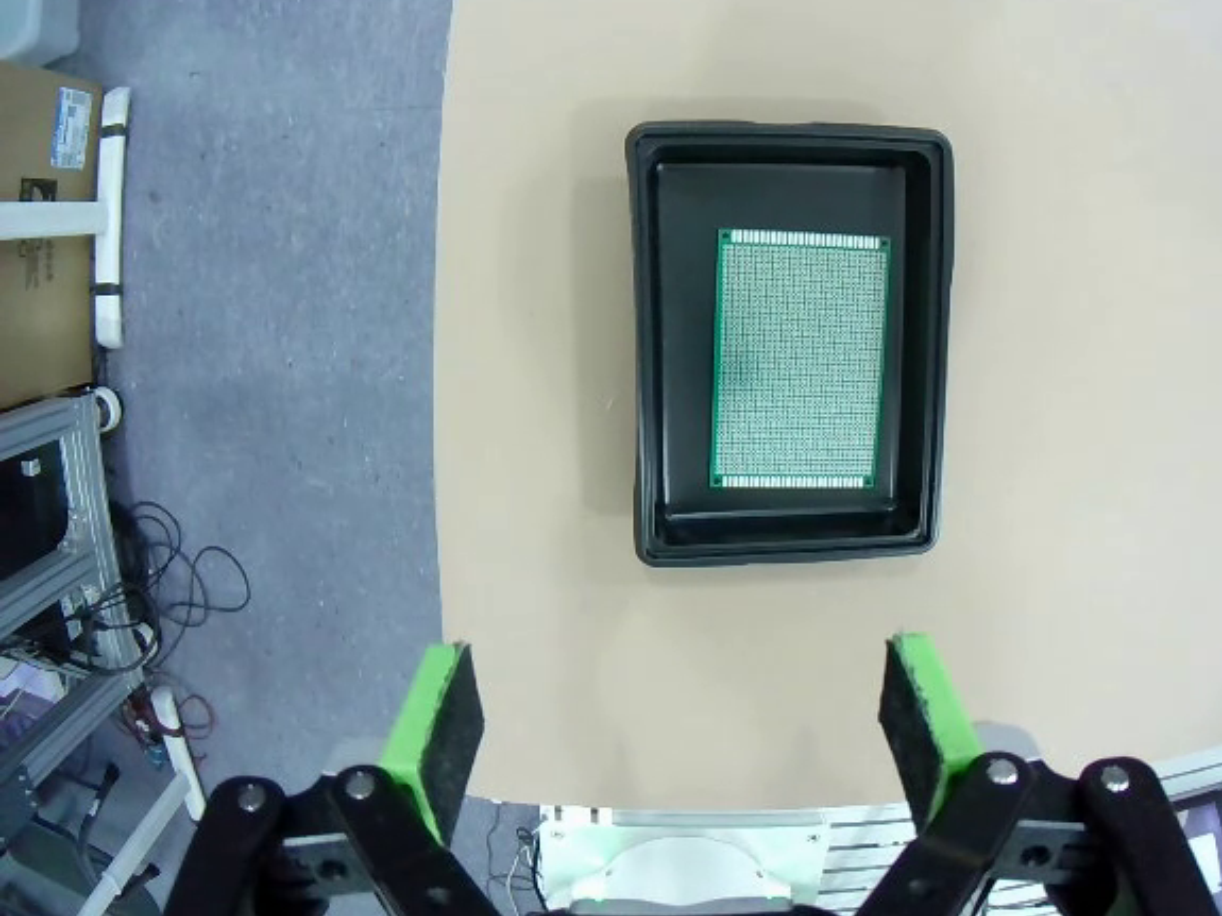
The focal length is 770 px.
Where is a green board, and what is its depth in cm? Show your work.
Position in the image: (800, 324)
Endpoints: (795, 488), (804, 233)
Apparent size = √((804 − 795)² + (488 − 233)²) = 255 px
True size ≈ 11.9 cm
Depth = focal length × true size / apparent size = 770 × 11.9 / 255 = 35.9 cm
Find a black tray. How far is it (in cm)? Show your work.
Position in the image: (702, 177)
Endpoints: (788, 126), (788, 560)
Apparent size = 560 − 126 = 434 px
True size ≈ 18.9 cm
Depth = focal length × true size / apparent size = 770 × 18.9 / 434 = 33.5 cm
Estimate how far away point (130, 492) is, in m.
1.245
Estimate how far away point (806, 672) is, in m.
0.386
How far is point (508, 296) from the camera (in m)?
0.338
